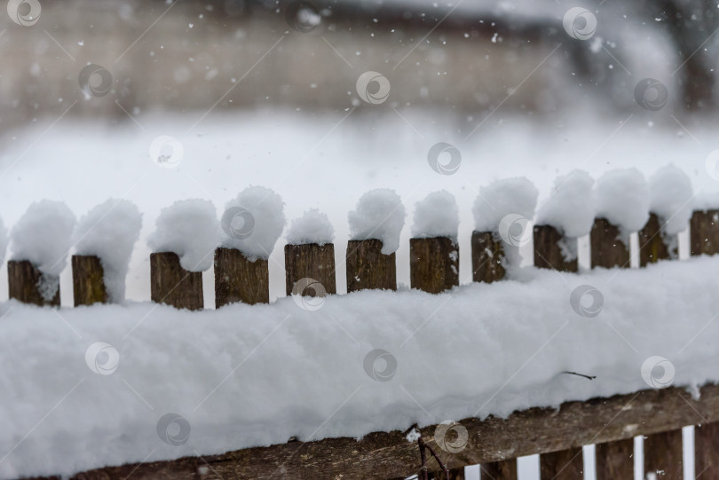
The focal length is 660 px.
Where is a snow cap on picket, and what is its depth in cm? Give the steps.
Position in the image: (110, 240)
Edge pixels: (108, 200), (114, 302)
Apparent span = √((114 − 108)² + (302 − 200)²) = 102 px
True span ≈ 14.0 cm
Depth = focal length × true span ÷ apparent span = 660 × 14.0 ÷ 102 = 90.6 cm
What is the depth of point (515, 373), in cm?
99.6
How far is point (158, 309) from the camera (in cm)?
89.0
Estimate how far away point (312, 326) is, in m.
0.909
